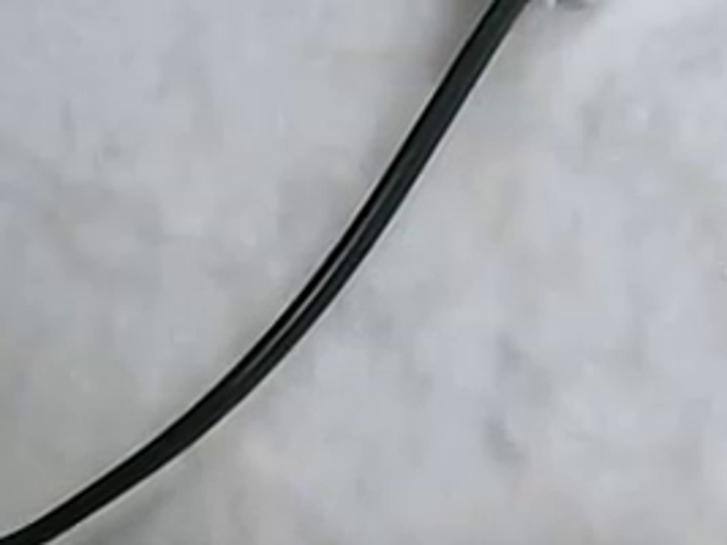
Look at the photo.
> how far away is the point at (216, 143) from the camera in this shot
17.8 cm.
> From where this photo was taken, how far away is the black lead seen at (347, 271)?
15.9 cm.
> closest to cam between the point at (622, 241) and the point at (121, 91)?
The point at (622, 241).
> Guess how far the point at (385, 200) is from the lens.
15.9 cm.
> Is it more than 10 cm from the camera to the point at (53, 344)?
Yep.
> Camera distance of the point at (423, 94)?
17.4 cm.
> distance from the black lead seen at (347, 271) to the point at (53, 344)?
4.5 cm.
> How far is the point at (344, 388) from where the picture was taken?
16.1 cm.
